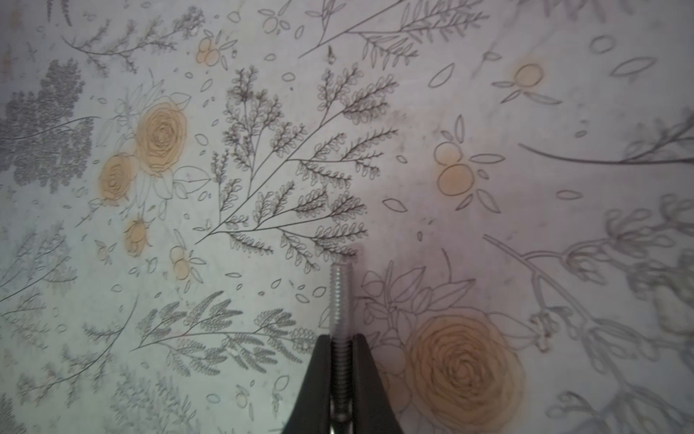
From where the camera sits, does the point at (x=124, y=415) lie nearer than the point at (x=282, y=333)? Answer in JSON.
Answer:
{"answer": false}
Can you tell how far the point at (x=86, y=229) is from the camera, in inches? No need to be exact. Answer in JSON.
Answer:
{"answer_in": 6}
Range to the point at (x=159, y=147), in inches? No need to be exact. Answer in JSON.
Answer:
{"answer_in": 5}
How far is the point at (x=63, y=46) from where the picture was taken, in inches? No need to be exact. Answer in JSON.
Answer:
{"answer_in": 7}
